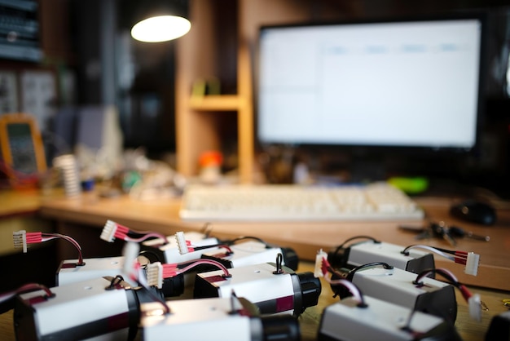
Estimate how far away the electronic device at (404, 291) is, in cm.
53.4
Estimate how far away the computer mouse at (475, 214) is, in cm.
97.6
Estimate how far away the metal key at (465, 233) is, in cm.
87.4
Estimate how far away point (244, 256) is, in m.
0.659
